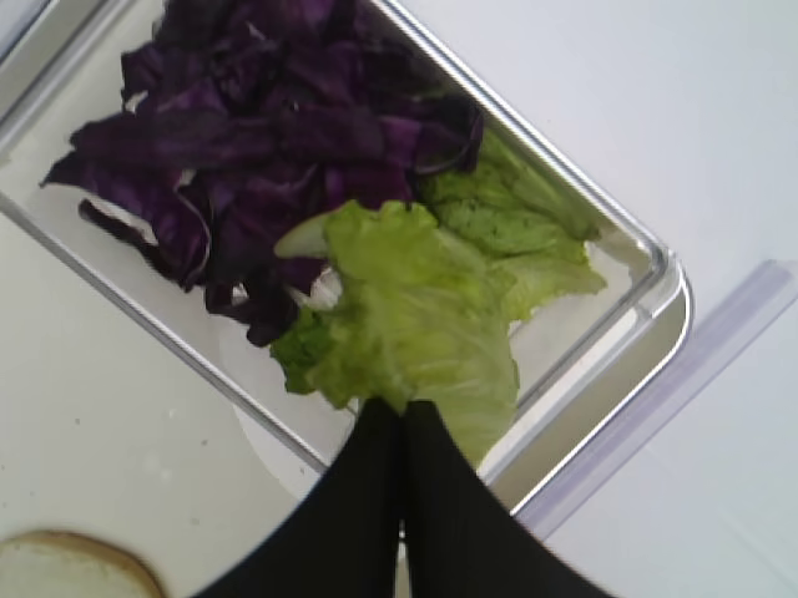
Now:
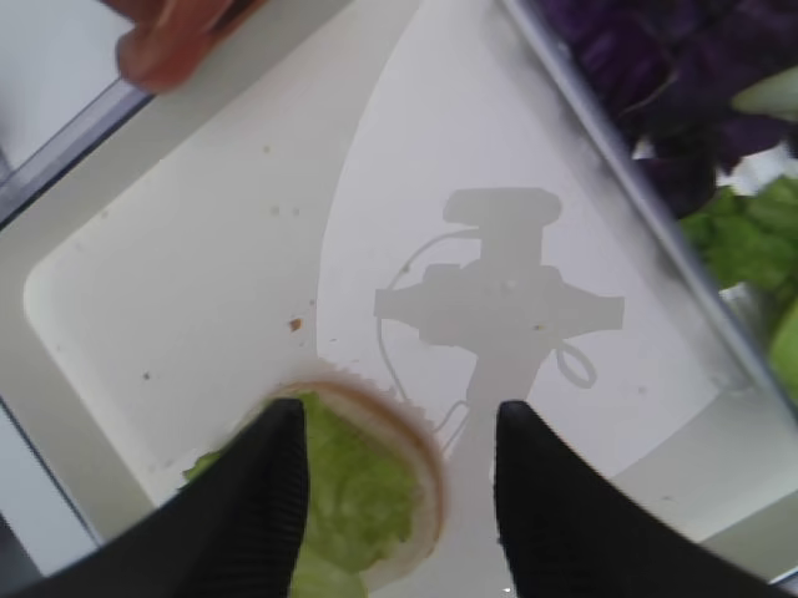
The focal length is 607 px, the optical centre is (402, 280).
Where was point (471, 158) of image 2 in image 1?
[108, 322]
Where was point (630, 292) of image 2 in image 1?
[269, 398]
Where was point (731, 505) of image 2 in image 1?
hidden
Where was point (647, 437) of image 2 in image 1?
hidden
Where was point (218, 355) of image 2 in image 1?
out of view
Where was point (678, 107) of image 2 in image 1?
[237, 263]
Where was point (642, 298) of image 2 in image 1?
[280, 400]
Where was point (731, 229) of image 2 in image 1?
[314, 341]
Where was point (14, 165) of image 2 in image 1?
out of view
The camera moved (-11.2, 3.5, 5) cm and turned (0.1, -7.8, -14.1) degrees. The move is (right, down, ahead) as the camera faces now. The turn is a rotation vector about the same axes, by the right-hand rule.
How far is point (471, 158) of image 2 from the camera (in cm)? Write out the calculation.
In image 1: (108, 322)
Lens distortion: small
Without the rotation = (108, 322) rotated by (-0.1, 7.8, 14.1) degrees = (202, 262)
Parallax in x = 202 - 471 = -269 px
Pixels from centre = 202 - 402 = -200 px
Depth = (focal length · move right - pixels from centre · move ahead) / parallax = (607 · (-11.2) - (-200) · 5) / (-269) = (-6798.4 - (-1000)) / (-269) = -5798.4 / (-269) = 21.6 cm
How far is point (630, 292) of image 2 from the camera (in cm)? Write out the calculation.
In image 1: (269, 398)
Lens distortion: small
Without the rotation = (269, 398) rotated by (-0.1, 7.8, 14.1) degrees = (329, 371)
Parallax in x = 329 - 630 = -301 px
Pixels from centre = 329 - 402 = -73 px
Depth = (focal length · move right - pixels from centre · move ahead) / parallax = (607 · (-11.2) - (-73) · 5) / (-301) = (-6798.4 - (-365)) / (-301) = -6433.4 / (-301) = 21.4 cm
